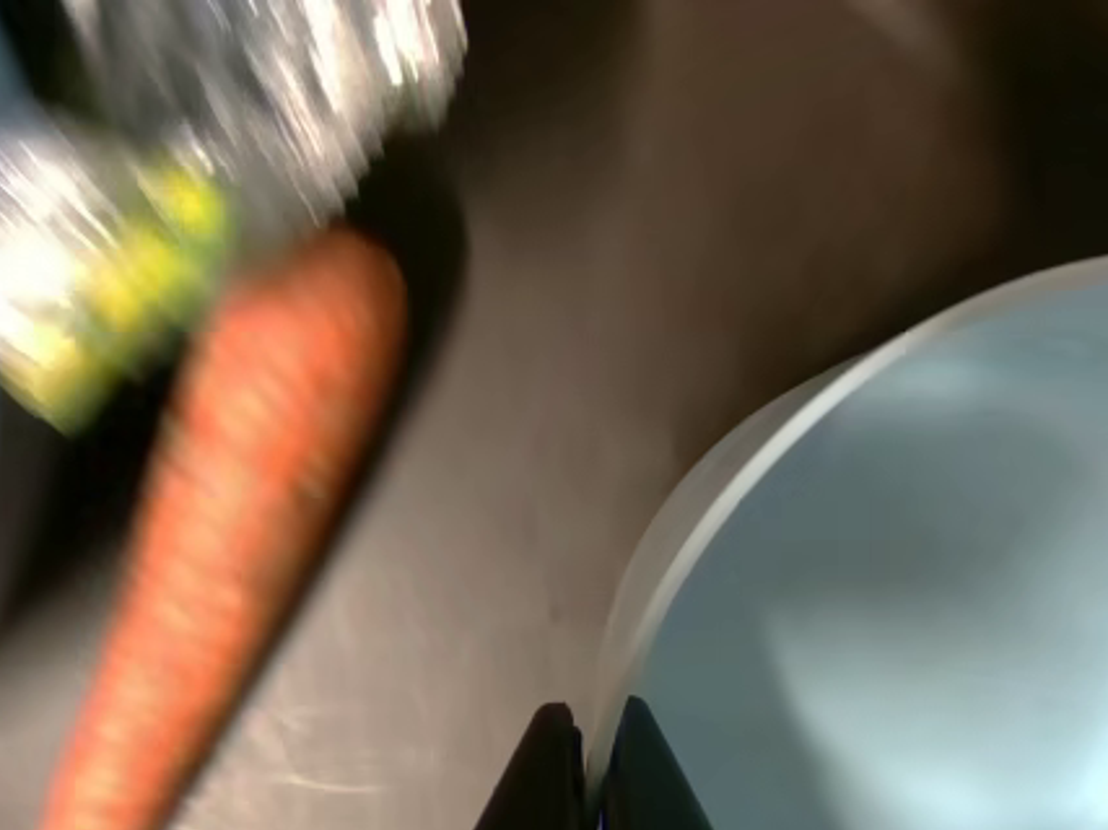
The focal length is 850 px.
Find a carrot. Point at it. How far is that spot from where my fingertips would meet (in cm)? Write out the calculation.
Where the fingertips would meet: at (564, 772), depth ≈ 9.5 cm
Carrot: at (289, 377), depth ≈ 12.1 cm
Forward = object depth - fingertip depth = 12.1 - 9.5 = 2.6 cm
Right of the fingertips ≈ -4.0 cm
Down from the fingertips ≈ -4.7 cm
Distance = √(forward² + right² + down²) = √(2.6² + (-4.0)² + (-4.7)²) = 6.7 cm
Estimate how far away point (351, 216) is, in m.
0.146
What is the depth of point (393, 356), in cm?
13.0
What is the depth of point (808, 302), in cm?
14.4
